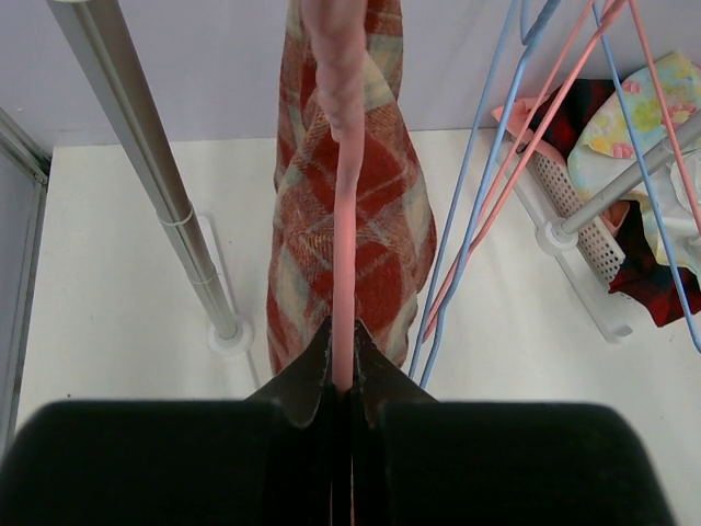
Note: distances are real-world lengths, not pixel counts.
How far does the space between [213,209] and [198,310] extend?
160 mm

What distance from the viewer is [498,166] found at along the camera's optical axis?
28.77 inches

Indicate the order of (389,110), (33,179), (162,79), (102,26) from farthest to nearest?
(33,179) → (162,79) → (389,110) → (102,26)

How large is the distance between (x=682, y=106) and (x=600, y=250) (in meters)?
0.227

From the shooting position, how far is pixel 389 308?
206 millimetres

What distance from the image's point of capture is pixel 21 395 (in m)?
0.530

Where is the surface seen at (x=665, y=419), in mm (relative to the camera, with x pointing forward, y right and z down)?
(607, 451, 219)

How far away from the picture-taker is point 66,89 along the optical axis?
0.559m

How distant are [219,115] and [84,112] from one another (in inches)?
7.26

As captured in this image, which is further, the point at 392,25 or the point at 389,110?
the point at 392,25

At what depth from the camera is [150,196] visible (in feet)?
0.749

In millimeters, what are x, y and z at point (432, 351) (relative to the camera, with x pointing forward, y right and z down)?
(592, 111, 117)

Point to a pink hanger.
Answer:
(346,274)

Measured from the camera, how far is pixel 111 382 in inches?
21.45

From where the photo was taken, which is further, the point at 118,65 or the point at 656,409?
the point at 656,409

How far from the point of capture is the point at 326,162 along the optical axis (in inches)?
8.09

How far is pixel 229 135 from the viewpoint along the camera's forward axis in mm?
691

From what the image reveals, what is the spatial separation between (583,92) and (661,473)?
0.550m
